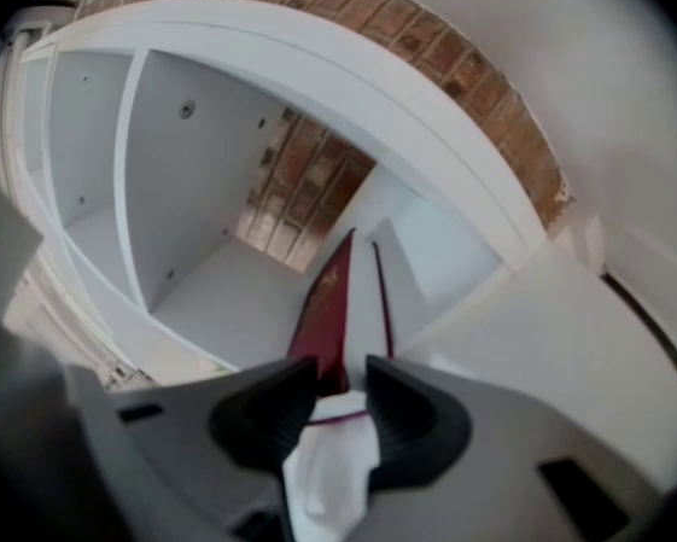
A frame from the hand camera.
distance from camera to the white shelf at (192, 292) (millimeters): 195
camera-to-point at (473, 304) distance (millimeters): 94
